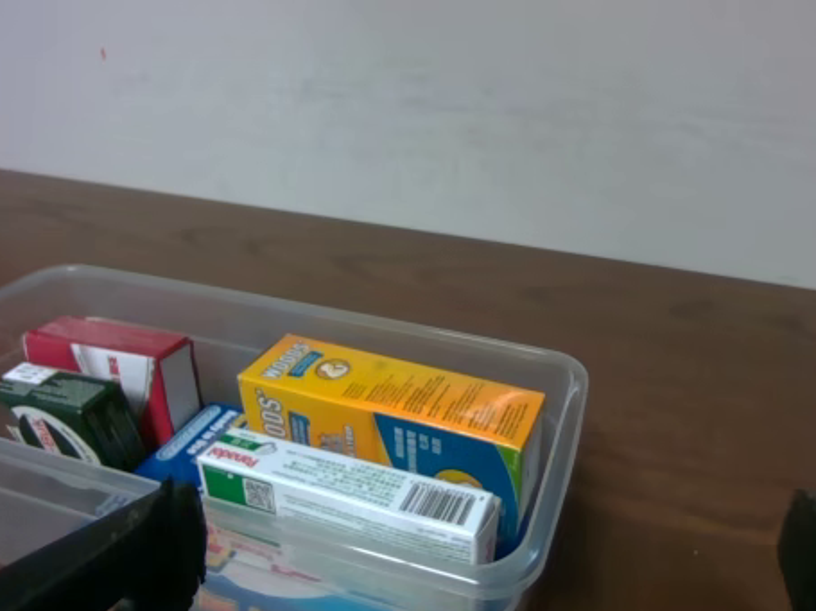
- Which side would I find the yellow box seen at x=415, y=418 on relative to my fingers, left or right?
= left
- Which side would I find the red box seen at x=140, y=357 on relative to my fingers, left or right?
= left
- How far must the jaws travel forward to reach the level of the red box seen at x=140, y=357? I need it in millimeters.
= 184
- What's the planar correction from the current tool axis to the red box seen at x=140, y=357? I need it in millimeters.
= 178 left; 67 down
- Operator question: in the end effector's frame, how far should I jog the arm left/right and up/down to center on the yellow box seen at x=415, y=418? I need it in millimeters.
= 33 left; 67 down
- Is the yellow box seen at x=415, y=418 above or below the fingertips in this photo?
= above
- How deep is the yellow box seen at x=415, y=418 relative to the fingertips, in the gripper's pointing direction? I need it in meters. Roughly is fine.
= 0.13
